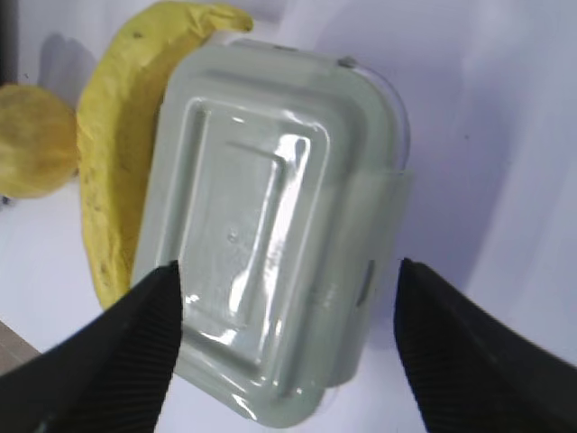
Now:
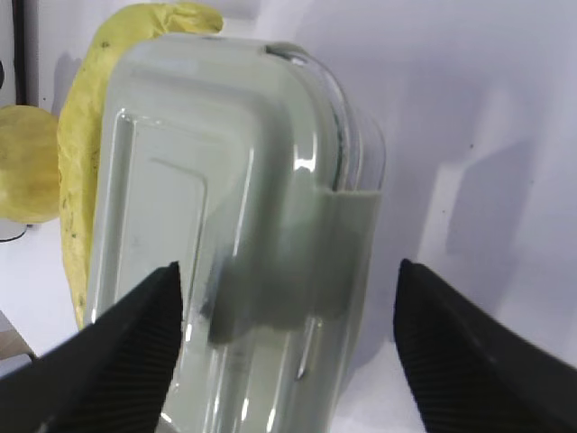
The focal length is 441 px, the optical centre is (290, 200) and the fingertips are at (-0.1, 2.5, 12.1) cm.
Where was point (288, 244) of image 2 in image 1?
[354, 214]
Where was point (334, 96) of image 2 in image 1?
[393, 100]
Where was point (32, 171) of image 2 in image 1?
[43, 149]
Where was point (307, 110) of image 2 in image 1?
[379, 111]
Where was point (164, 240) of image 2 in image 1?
[236, 209]
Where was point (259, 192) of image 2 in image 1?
[335, 173]
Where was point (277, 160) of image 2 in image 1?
[353, 148]
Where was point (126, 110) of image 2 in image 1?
[201, 101]
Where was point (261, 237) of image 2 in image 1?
[334, 209]
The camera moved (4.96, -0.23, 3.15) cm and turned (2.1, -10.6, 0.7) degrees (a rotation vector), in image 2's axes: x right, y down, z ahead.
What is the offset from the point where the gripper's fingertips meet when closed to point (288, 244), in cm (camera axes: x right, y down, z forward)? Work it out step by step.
In image 1: (354, 214)
Lens distortion: small
Corrected for the turn = (354, 214) rotated by (-2.1, 10.6, -0.7) degrees = (441, 230)
Shift in x = 441 - 288 = 153 px
Pixels from centre = 441 - 290 = 151 px
Depth = (focal length * move right - pixels from centre * move ahead) / shift = (441 * 4.96 - 151 * 3.15) / 153 = (2187.36 - 475.65) / 153 = 1711.71 / 153 = 11.2 cm
Right of the camera = (x - centre x) * depth / focal length = (288 - 290) * 11.2 / 441 = -0.1 cm
Down from the camera = (y - centre y) * depth / focal length = (244 - 200) * 11.2 / 441 = 1.1 cm
From the fingertips = (right, down, depth) - fingertips = (-0.1, 1.1, 11.2) - (-0.1, 2.5, 12.1) = (0.0, -1.4, -0.9) cm
If I closed now, would that point be between the fingertips? maybe
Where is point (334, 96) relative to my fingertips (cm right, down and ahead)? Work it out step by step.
In image 1: (393, 100)
Lens distortion: small
Corrected for the turn = (393, 100) rotated by (-2.1, 10.6, -0.7) degrees = (482, 109)
Shift in x = 482 - 334 = 148 px
Pixels from centre = 482 - 290 = 192 px
Depth = (focal length * move right - pixels from centre * move ahead) / shift = (441 * 4.96 - 192 * 3.15) / 148 = (2187.36 - 604.8) / 148 = 1582.56 / 148 = 10.7 cm
Right of the camera = (x - centre x) * depth / focal length = (334 - 290) * 10.7 / 441 = 1.1 cm
Down from the camera = (y - centre y) * depth / focal length = (96 - 200) * 10.7 / 441 = -2.5 cm
From the fingertips = (right, down, depth) - fingertips = (1.1, -2.5, 10.7) - (-0.1, 2.5, 12.1) = (1.2, -5.0, -1.4) cm
If I closed now, would that point be between the fingertips? no
